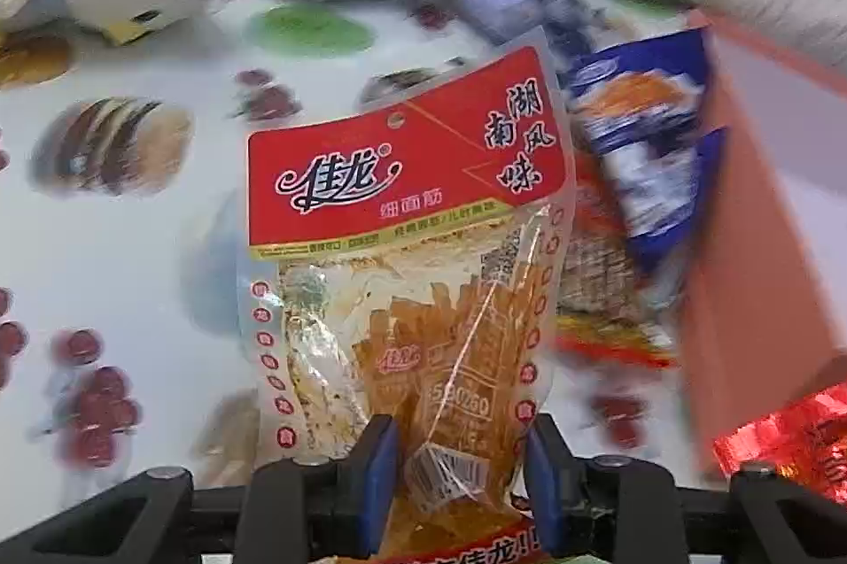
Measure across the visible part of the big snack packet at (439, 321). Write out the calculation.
Physical size ≈ 8.3 cm
Edges: (243, 321), (551, 321)
Size in pixels = 551 - 243 = 308 px
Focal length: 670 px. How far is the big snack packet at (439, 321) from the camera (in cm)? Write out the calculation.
Depth = focal length · physical size / size in pixels = 670 · 8.3 / 308 = 18.1 cm
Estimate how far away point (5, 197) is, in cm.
31.8
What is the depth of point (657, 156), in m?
0.42
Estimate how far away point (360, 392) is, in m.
0.16
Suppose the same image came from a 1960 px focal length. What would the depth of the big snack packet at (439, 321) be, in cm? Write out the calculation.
Depth = focal length · physical size / size in pixels = 1960 · 8.3 / 308 = 52.8 cm
